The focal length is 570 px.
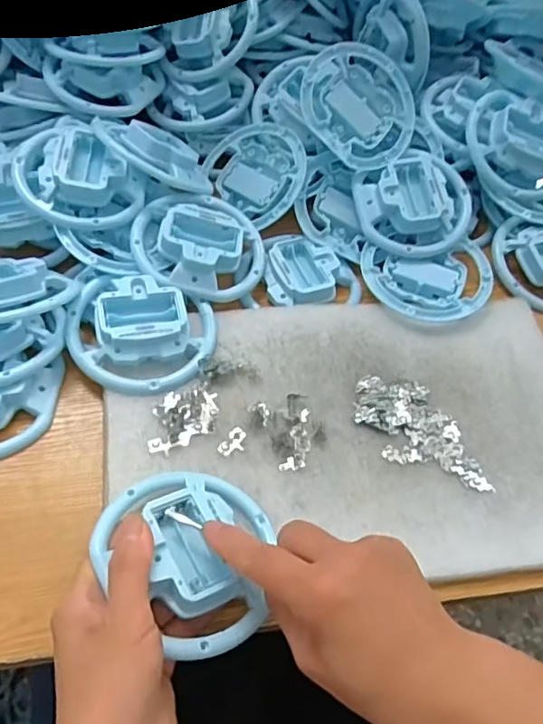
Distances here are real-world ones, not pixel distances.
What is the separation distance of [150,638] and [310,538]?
87 millimetres

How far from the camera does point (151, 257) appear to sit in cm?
43.4

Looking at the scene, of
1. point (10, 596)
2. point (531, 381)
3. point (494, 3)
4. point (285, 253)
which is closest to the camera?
point (10, 596)

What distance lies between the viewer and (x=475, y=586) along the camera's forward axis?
0.337 meters

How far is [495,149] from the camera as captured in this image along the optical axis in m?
0.482

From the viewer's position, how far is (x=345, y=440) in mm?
382

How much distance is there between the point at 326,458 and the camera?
0.373 metres

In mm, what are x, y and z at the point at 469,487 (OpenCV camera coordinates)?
(128, 81, 368)

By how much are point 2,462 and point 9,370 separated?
2.31 inches

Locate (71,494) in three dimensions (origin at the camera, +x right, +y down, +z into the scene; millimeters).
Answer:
(-124, 82, 351)

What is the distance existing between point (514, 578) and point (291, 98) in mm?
414

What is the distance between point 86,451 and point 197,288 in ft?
0.466

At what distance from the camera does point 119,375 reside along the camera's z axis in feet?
1.297

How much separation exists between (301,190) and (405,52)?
177mm

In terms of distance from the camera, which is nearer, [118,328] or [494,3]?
[118,328]

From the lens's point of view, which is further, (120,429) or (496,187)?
(496,187)

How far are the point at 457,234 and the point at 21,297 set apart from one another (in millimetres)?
342

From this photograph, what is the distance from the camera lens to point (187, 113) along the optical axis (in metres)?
0.521

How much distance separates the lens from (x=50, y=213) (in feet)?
1.379

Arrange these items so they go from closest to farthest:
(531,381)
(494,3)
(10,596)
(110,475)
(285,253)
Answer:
(10,596) < (110,475) < (531,381) < (285,253) < (494,3)

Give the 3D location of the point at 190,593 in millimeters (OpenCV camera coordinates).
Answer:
(-41, 116, 284)

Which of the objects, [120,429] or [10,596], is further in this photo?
[120,429]

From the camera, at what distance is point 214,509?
32.0 centimetres
